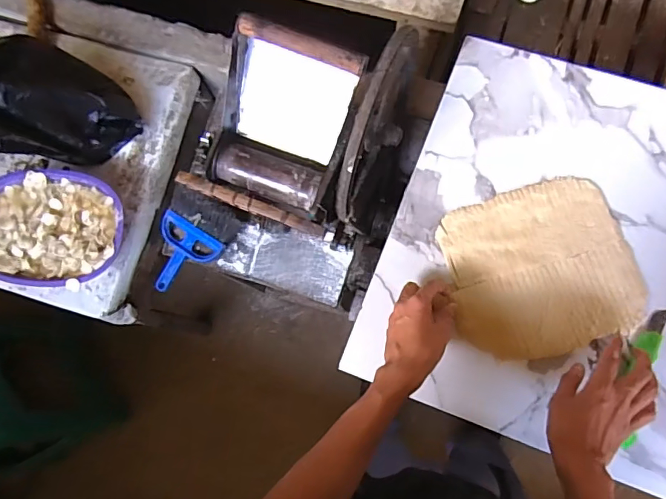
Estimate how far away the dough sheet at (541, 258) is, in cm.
61.1
